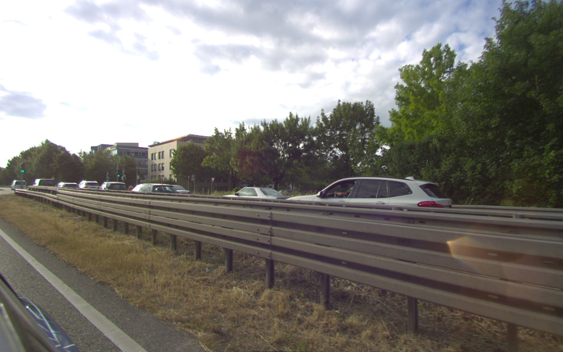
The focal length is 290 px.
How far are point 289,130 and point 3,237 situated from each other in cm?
2972

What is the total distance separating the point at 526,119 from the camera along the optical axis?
15.1 metres

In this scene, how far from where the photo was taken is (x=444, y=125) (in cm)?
1793

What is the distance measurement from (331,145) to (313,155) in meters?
2.50

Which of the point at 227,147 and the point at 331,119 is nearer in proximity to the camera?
the point at 331,119

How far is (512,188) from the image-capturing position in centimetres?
1484

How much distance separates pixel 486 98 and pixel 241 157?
80.6 ft

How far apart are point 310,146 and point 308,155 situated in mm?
1559

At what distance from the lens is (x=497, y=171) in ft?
50.1

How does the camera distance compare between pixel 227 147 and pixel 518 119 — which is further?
pixel 227 147

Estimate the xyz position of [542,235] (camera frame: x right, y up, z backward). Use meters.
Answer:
(1.95, -0.43, -2.15)

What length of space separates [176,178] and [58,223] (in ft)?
221

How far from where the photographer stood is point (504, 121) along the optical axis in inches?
575

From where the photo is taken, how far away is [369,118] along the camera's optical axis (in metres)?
33.8

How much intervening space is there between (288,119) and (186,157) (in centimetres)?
4353

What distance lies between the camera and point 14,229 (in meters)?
9.19

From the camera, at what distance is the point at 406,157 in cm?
1896

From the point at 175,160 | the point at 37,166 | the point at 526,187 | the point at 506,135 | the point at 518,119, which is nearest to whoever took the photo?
the point at 526,187

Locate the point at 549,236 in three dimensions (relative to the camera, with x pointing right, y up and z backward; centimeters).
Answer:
(187, -41, -200)

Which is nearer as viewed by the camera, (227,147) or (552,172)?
(552,172)

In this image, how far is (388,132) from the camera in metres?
22.6

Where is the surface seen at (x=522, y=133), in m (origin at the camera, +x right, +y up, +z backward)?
(12.48, 2.08, -14.89)

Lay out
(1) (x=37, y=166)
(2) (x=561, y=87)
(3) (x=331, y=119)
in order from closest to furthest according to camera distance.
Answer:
(2) (x=561, y=87), (3) (x=331, y=119), (1) (x=37, y=166)
